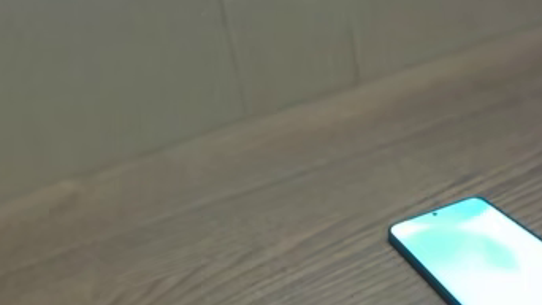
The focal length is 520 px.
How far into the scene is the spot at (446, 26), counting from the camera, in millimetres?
684 millimetres
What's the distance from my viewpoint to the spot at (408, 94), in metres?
0.608 metres
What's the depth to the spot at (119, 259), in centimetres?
42.2 centimetres
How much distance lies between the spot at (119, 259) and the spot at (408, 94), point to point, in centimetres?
36.9 centimetres
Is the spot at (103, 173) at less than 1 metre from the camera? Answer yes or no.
Yes
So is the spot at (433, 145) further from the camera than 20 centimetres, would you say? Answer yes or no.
Yes
